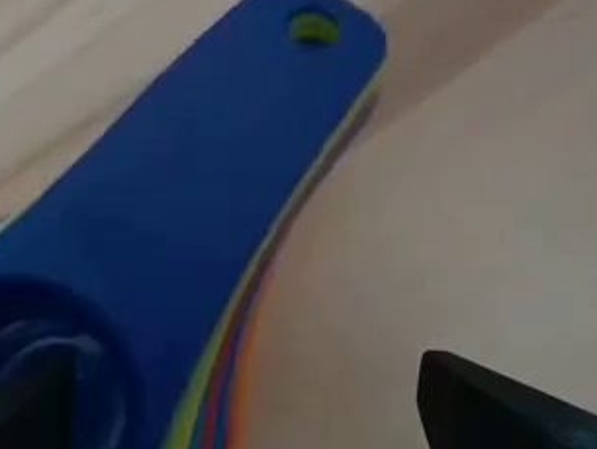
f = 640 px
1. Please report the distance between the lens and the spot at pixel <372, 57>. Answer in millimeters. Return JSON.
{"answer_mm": 132}
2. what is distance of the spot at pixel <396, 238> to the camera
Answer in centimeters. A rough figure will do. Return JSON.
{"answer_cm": 18}
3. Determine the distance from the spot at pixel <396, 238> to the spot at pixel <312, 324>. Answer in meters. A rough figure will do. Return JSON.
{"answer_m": 0.03}
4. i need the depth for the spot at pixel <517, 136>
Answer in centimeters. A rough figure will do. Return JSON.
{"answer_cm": 19}
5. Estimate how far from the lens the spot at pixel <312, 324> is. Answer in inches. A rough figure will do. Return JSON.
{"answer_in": 7}
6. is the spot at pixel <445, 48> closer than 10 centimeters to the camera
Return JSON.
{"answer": false}
